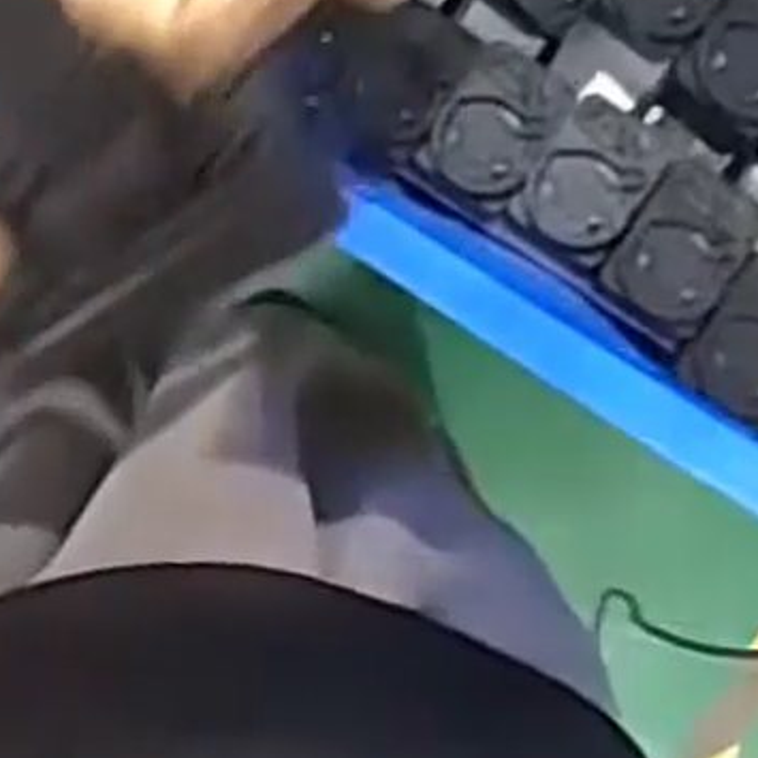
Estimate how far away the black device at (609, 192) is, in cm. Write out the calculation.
Edge pixels: (638, 118), (542, 251)
True size: about 6.1 cm
Apparent size = sqrt((638 - 542)^2 + (251 - 118)^2) = 164 px
Focal length: about 1630 px
Depth = focal length * true size / apparent size = 1630 * 6.1 / 164 = 60.6 cm
